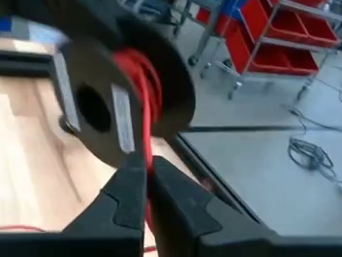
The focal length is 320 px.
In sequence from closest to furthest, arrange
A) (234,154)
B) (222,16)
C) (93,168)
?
(93,168)
(234,154)
(222,16)

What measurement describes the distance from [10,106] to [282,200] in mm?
1807

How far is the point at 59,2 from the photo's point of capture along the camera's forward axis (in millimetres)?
149

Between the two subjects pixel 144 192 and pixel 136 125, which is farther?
pixel 136 125

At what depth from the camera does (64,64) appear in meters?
0.141

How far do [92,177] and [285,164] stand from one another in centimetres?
216.6

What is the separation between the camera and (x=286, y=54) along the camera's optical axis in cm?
334.4

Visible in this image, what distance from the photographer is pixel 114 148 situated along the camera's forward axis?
0.149 metres

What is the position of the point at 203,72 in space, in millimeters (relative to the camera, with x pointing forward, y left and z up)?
(3398, -332, 597)

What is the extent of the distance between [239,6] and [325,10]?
82.3cm

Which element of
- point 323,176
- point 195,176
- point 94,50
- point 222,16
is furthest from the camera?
point 222,16

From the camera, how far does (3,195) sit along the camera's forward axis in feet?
1.011

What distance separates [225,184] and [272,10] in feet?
8.774

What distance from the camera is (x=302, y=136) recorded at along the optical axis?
2892 millimetres

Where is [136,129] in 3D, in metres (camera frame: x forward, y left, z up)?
(0.134, 0.015, 0.000)

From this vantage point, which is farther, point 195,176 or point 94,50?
point 195,176

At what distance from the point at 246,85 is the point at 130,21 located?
3.525 m

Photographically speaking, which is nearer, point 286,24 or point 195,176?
point 195,176

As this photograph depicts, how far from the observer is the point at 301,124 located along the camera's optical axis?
3145mm

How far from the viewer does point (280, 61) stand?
326.8 cm

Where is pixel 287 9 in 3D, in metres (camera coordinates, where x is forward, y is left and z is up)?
(2.907, -1.004, 1.052)

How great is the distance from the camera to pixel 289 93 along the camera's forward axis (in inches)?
151.79

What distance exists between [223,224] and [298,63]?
375.4 cm
